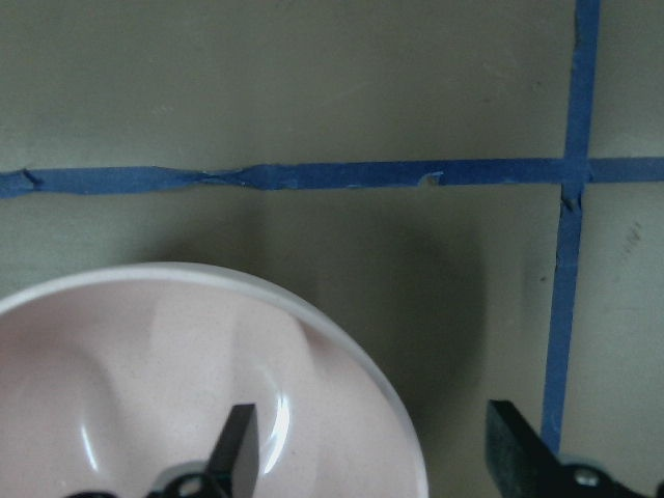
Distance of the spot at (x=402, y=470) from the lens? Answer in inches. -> 5.8 in
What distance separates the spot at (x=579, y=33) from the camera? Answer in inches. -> 6.9 in
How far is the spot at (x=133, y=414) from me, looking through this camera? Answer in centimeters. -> 18.4 cm
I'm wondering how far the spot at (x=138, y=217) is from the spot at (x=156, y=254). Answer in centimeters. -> 1.5 cm
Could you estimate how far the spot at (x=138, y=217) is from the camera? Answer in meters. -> 0.178 m
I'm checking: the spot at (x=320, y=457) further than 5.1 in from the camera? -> yep
